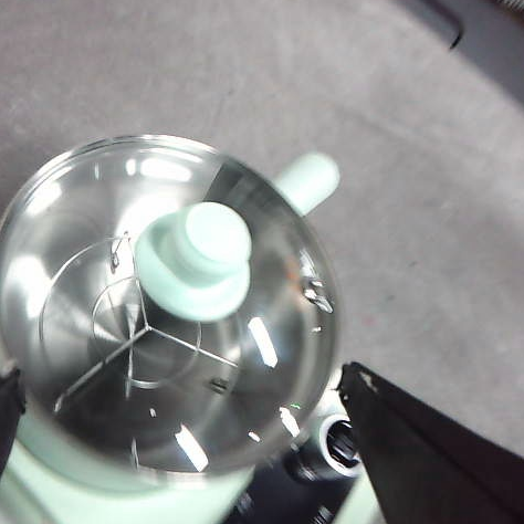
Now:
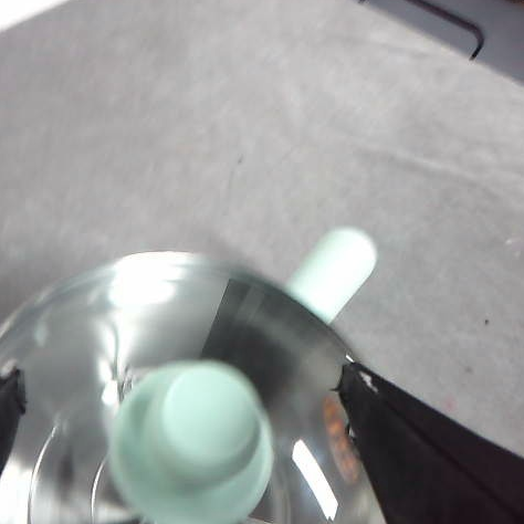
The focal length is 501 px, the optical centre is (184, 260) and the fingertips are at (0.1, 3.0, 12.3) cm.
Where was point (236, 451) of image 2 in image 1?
[232, 260]
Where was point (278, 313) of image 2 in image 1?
[261, 203]
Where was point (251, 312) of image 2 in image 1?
[238, 198]
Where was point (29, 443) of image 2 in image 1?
[52, 260]
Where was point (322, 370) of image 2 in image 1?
[288, 247]
